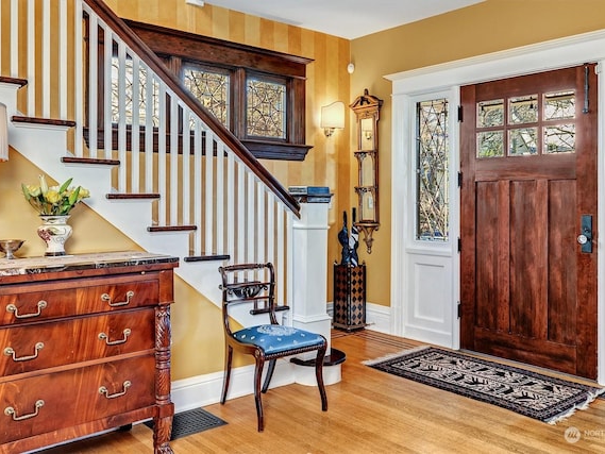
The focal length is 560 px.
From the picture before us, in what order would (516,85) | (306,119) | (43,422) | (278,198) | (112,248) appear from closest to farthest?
(43,422), (112,248), (278,198), (516,85), (306,119)

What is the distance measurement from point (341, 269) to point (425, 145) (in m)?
1.38

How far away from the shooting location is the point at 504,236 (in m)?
4.36

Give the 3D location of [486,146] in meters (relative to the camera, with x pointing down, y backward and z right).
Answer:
(-0.65, -4.47, 1.47)

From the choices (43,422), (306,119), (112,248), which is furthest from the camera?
(306,119)

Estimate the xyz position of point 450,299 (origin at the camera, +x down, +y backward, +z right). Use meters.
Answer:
(0.62, -4.75, 1.26)

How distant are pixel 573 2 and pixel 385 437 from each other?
10.7 feet

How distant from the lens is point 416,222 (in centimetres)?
506

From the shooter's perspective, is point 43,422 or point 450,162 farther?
point 450,162

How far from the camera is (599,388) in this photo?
3.68 meters

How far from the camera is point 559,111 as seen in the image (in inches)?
159

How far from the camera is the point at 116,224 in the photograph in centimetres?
296

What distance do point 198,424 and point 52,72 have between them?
7.85 ft

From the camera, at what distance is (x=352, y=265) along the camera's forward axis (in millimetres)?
5296

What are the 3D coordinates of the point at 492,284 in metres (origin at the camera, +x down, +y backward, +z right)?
(0.46, -4.45, 1.52)

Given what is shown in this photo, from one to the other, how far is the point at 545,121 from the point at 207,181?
100 inches

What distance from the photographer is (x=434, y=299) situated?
193 inches

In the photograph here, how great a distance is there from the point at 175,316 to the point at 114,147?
154cm

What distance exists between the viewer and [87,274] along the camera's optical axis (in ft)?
7.59

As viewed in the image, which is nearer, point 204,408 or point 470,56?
point 204,408

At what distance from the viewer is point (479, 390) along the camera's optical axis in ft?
11.8

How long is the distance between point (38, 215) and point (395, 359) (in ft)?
9.19
